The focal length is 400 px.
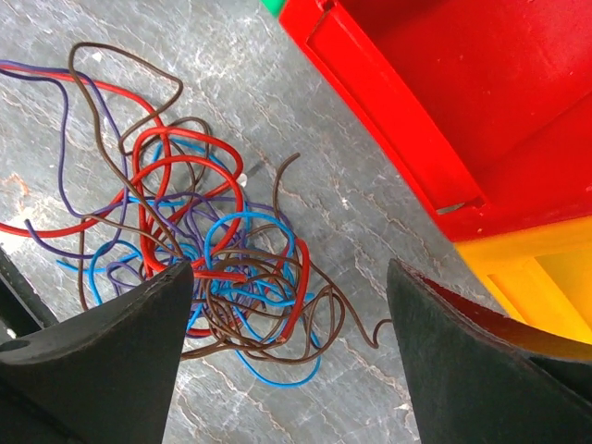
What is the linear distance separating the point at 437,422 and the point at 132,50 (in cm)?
21.0

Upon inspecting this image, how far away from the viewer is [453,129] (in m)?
0.189

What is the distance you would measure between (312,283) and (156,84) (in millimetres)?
133

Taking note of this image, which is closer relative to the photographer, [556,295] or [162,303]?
[162,303]

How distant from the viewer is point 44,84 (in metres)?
0.213

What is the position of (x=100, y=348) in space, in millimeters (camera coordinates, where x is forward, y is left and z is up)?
(78, 38, -25)

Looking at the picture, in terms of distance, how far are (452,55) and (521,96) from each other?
0.120 ft

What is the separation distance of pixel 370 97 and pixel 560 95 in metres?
0.094

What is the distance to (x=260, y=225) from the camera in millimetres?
215

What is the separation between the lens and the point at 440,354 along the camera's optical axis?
0.317 ft

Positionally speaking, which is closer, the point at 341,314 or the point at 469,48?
the point at 469,48

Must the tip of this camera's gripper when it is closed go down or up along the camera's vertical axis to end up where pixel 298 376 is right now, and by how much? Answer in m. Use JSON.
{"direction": "down", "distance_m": 0.073}

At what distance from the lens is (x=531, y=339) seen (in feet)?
0.249

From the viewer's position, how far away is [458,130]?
0.189 metres

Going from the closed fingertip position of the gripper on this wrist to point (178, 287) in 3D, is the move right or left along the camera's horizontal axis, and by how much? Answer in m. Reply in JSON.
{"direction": "left", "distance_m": 0.036}

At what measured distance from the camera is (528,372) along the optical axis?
0.199 ft

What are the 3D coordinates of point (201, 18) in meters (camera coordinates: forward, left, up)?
(0.196, 0.047, 0.100)

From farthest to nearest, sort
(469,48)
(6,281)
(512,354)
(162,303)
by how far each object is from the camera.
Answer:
(6,281)
(469,48)
(162,303)
(512,354)

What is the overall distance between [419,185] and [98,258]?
18.4 centimetres

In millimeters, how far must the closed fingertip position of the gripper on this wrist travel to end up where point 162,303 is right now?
51

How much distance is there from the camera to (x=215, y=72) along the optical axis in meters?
0.200

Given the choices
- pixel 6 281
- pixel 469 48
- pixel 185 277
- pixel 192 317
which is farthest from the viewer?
pixel 6 281

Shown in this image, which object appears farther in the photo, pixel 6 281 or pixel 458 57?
pixel 6 281

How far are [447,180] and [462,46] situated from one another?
0.070m

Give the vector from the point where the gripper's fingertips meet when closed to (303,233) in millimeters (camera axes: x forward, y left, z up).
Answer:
(64, -7, 11)

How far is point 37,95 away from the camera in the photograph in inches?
8.47

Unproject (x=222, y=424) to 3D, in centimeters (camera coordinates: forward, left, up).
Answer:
(24.8, 4.6, -12.6)
